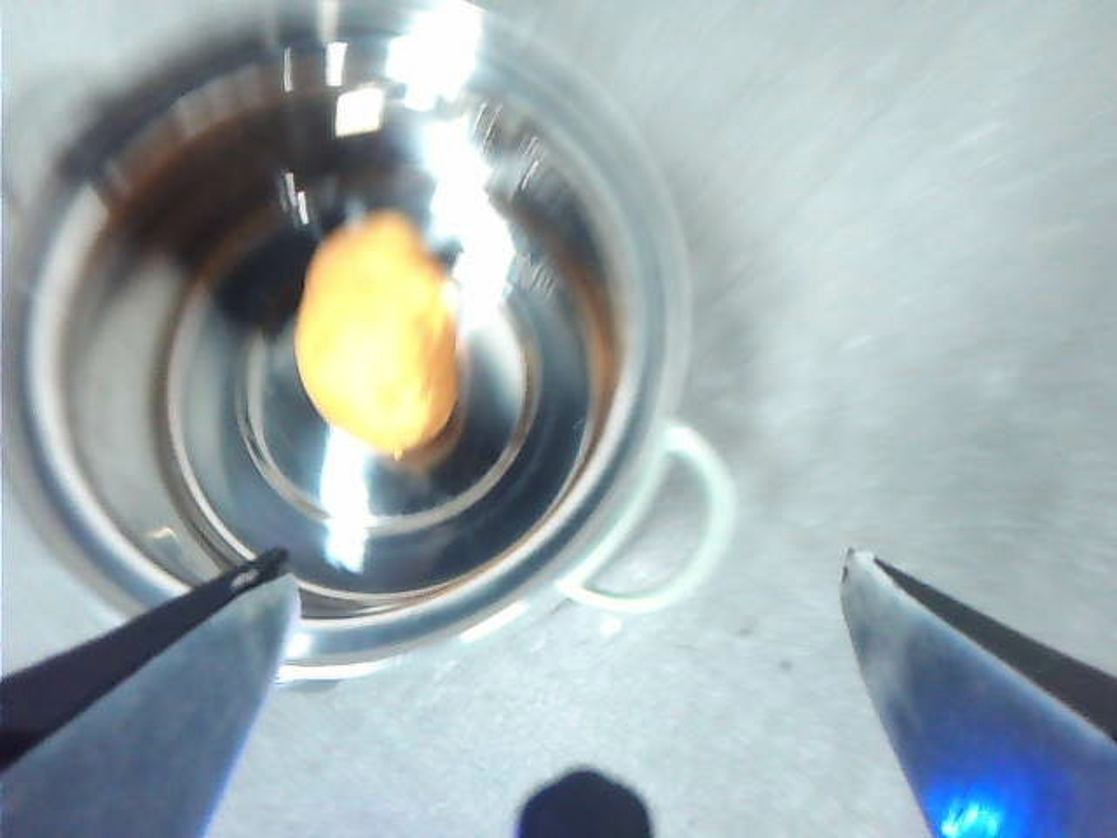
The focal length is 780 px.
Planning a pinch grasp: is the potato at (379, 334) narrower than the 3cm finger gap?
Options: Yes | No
No
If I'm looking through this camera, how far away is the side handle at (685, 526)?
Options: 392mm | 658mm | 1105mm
392mm
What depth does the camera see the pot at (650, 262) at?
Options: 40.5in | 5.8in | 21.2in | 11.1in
11.1in
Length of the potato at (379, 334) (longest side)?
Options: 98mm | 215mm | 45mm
98mm
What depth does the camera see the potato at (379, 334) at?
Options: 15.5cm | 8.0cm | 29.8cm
29.8cm
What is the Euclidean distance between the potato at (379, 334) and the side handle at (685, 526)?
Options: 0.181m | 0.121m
0.181m
